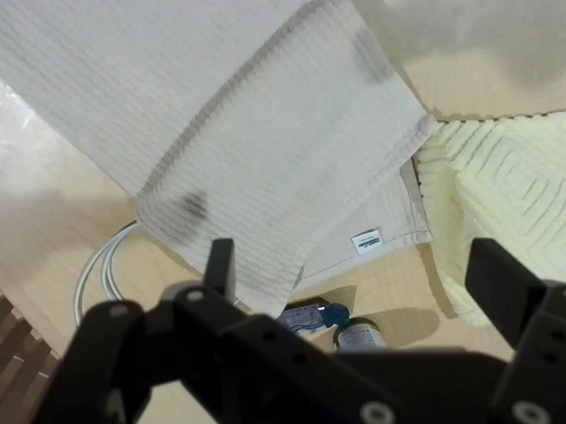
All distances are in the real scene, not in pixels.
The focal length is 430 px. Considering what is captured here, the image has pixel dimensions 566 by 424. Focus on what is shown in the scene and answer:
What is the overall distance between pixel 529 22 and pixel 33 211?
41.7cm

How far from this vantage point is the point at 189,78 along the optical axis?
31.2cm

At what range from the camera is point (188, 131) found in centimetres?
32.6

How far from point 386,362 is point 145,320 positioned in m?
0.060

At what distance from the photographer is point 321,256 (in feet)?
1.311

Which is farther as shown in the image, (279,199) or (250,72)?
(279,199)

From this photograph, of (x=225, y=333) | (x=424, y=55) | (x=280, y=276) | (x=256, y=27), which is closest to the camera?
(x=225, y=333)

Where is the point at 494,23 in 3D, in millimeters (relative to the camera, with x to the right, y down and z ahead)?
(160, -143, 332)

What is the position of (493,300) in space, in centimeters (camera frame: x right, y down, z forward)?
(6.9, 2.9, 14.4)

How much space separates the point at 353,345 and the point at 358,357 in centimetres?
33.7

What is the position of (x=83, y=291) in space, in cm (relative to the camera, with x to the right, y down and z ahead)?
(-18.1, 7.2, 38.7)

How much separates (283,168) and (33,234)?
0.216 meters

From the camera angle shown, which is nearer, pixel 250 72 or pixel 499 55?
pixel 250 72

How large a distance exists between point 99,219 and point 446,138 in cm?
28.8

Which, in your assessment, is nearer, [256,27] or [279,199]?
[256,27]

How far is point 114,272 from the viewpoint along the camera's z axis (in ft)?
1.255

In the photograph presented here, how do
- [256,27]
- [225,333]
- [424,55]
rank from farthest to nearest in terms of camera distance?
[424,55] > [256,27] > [225,333]

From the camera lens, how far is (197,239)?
1.111 feet

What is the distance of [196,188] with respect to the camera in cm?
32.2

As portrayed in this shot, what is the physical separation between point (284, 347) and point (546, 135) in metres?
0.359

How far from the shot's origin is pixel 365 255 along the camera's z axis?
16.00 inches

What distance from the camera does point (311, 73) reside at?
11.88 inches

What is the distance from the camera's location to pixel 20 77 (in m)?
0.302
